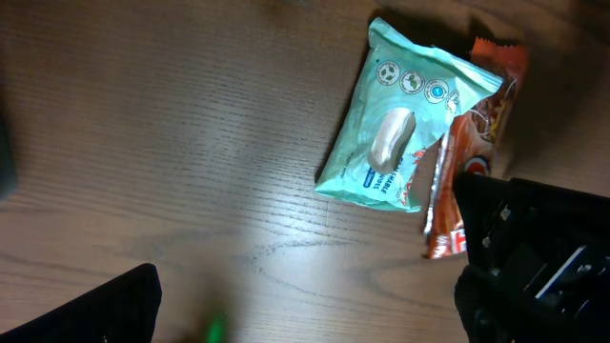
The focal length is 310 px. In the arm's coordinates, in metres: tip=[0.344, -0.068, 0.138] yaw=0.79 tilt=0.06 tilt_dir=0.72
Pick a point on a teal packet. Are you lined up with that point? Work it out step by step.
Teal packet: pixel (420, 86)
Spot straight below the gripper: (293, 128)
Gap right in the picture ~ 0.073 m
Gap up in the picture ~ 0.039 m
Picture right, in the arm's axes = (cos(yaw), sin(yaw)) = (cos(0.79), sin(0.79)) = (0.704, 0.710)
Picture up, in the arm's axes = (-sin(yaw), cos(yaw)) = (-0.710, 0.704)
Move = gap right * picture right + gap up * picture up = 0.073 * (0.704, 0.710) + 0.039 * (-0.710, 0.704) = (0.024, 0.079) m
Goal = tip + move = (0.344, -0.068) + (0.024, 0.079) = (0.368, 0.011) m
Distance to move = sqrt(0.024**2 + 0.079**2) = 0.083 m
Lined up (within 0.02 m)? 0.083 >= 0.02, so no
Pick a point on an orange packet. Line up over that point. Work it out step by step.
Orange packet: pixel (469, 144)
Spot straight below the gripper: (293, 128)
Gap right in the picture ~ 0.122 m
Gap up in the picture ~ -0.004 m
Picture right, in the arm's axes = (cos(yaw), sin(yaw)) = (cos(0.79), sin(0.79)) = (0.704, 0.710)
Picture up, in the arm's axes = (-sin(yaw), cos(yaw)) = (-0.710, 0.704)
Move = gap right * picture right + gap up * picture up = 0.122 * (0.704, 0.710) + (-0.004) * (-0.710, 0.704) = (0.089, 0.084) m
Goal = tip + move = (0.344, -0.068) + (0.089, 0.084) = (0.433, 0.016) m
Distance to move = sqrt(0.089**2 + 0.084**2) = 0.122 m
Lined up to begin with (within 0.02 m)? 0.122 >= 0.02, so no
